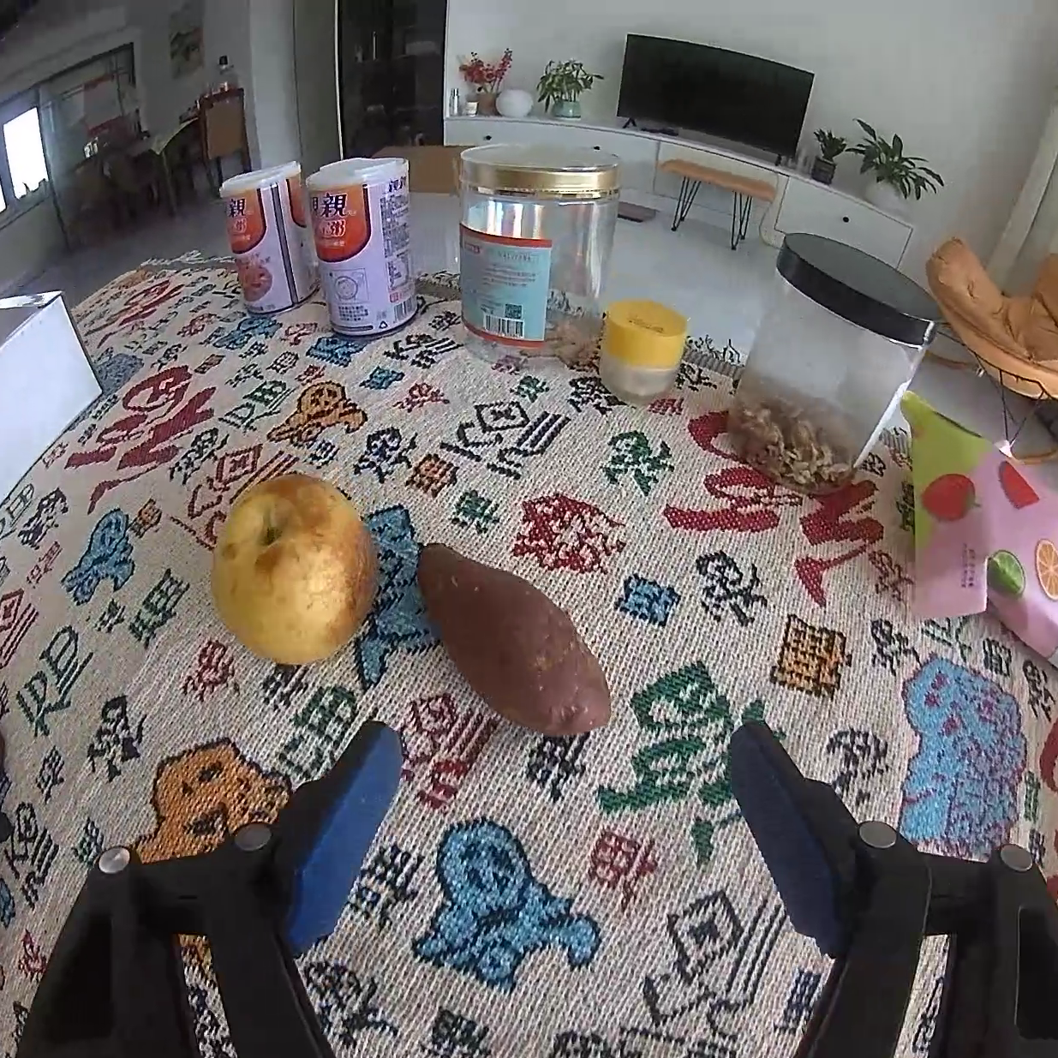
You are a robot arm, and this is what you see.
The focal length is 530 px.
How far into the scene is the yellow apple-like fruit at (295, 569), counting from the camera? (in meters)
Roughly 0.152 m from the viewpoint.
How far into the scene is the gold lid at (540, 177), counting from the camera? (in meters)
Roughly 0.204 m from the viewpoint.
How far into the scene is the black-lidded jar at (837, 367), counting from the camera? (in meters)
Roughly 0.205 m from the viewpoint.
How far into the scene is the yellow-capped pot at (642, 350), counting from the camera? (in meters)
Roughly 0.255 m from the viewpoint.
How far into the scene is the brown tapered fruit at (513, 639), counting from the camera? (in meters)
Roughly 0.161 m from the viewpoint.
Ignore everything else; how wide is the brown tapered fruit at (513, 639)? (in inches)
Approximately 1.5 in.
